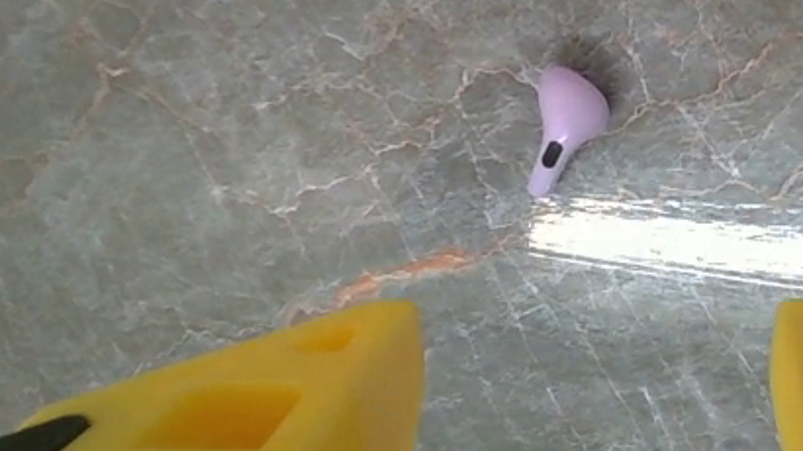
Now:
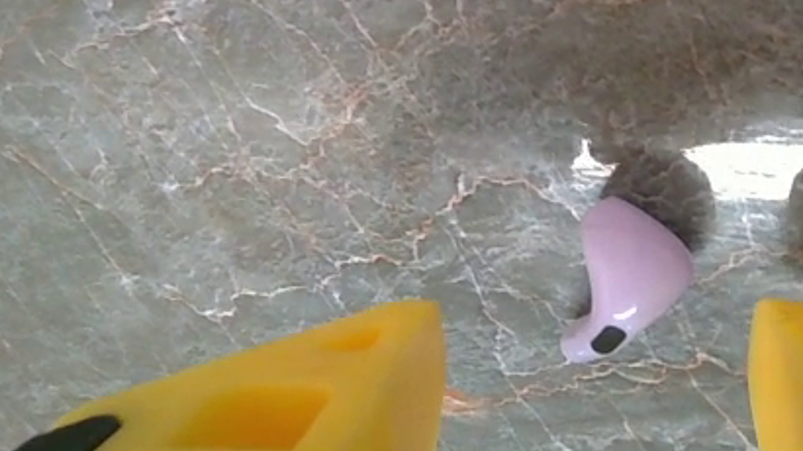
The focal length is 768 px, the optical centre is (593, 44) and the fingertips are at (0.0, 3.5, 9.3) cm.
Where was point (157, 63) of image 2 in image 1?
[264, 9]
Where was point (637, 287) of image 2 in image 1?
[570, 114]
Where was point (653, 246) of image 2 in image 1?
[581, 91]
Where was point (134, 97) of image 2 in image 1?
[244, 36]
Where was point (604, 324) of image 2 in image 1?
[549, 142]
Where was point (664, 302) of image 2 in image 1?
[590, 131]
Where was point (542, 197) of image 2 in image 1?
[517, 80]
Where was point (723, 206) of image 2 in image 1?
[629, 73]
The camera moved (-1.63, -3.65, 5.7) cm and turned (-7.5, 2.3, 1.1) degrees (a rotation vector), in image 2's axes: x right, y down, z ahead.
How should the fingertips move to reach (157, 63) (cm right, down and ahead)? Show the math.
In image 1: (264, 9)
Lens distortion: small
With the camera's turn undone = (264, 9) rotated by (7.5, -2.3, -1.1) degrees = (220, -88)
Parallax in y = -88 - 63 = -151 px
Pixels from centre = -88 - 44 = -132 px
Depth = (focal length * move down - pixels from centre * move ahead) / parallax = (768 * (-3.65) - (-132) * 5.7) / (-151) = (-2803.2 - (-752.4)) / (-151) = -2050.8 / (-151) = 13.6 cm
Right of the camera = (x - centre x) * depth / focal length = (157 - 593) * 13.6 / 768 = -7.7 cm
Down from the camera = (y - centre y) * depth / focal length = (63 - 44) * 13.6 / 768 = 0.3 cm
Offset = (right, down, depth) - fingertips = (-7.7, 0.3, 13.6) - (0.0, 3.5, 9.3) = (-7.7, -3.2, 4.3) cm
Between the fingers? no
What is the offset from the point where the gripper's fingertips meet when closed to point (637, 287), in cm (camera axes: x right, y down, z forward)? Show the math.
In image 1: (570, 114)
Lens distortion: small
With the camera's turn undone = (570, 114) rotated by (7.5, -2.3, -1.1) degrees = (540, 14)
Parallax in y = 14 - 287 = -273 px
Pixels from centre = 14 - 44 = -30 px
Depth = (focal length * move down - pixels from centre * move ahead) / parallax = (768 * (-3.65) - (-30) * 5.7) / (-273) = (-2803.2 - (-171)) / (-273) = -2632.2 / (-273) = 9.6 cm
Right of the camera = (x - centre x) * depth / focal length = (637 - 593) * 9.6 / 768 = 0.5 cm
Down from the camera = (y - centre y) * depth / focal length = (287 - 44) * 9.6 / 768 = 3.0 cm
Offset = (right, down, depth) - fingertips = (0.5, 3.0, 9.6) - (0.0, 3.5, 9.3) = (0.5, -0.5, 0.3) cm
Between the fingers? yes
